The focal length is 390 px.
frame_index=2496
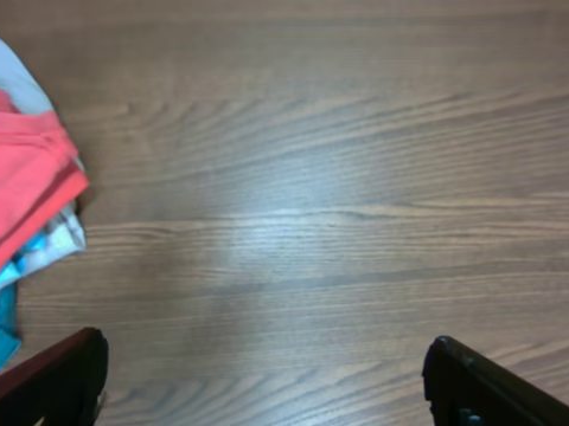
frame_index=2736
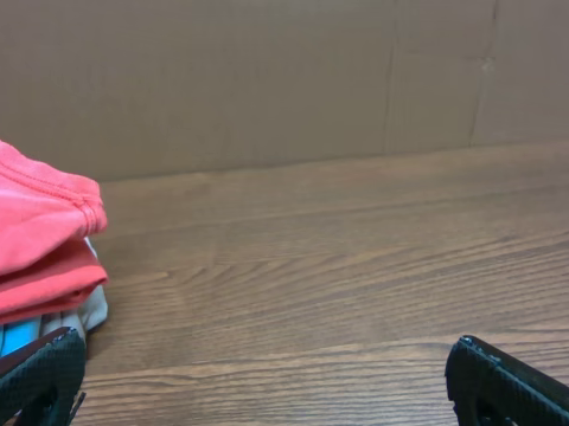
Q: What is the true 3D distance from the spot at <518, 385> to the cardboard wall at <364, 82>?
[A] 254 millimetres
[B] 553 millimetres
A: B
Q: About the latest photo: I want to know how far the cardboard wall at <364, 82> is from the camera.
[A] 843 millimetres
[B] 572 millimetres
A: B
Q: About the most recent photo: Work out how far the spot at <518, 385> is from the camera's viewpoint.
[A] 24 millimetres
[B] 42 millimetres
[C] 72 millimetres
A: C
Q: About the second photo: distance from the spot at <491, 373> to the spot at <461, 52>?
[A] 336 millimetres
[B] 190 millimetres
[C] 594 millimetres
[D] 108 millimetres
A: C
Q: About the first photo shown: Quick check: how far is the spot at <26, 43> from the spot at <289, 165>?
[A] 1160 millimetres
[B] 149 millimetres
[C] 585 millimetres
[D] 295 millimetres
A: D
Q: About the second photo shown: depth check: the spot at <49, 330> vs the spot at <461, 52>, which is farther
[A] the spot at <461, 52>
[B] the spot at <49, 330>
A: A
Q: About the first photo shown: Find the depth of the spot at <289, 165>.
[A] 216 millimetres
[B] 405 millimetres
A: B
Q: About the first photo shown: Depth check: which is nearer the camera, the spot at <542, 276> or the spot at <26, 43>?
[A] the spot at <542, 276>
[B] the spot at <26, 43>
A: B
